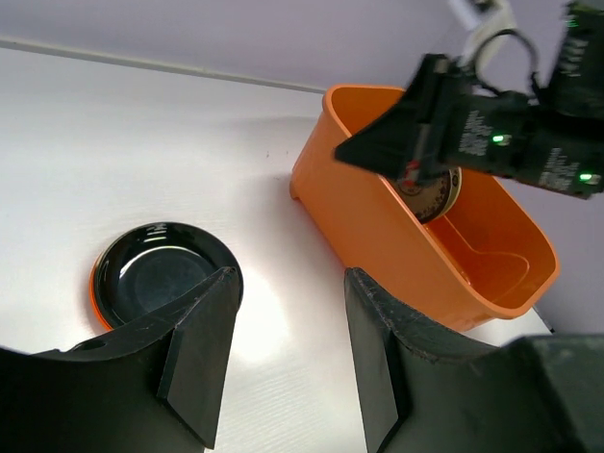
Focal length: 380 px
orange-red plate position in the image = (x=94, y=293)
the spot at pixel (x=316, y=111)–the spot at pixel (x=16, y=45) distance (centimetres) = 50.5
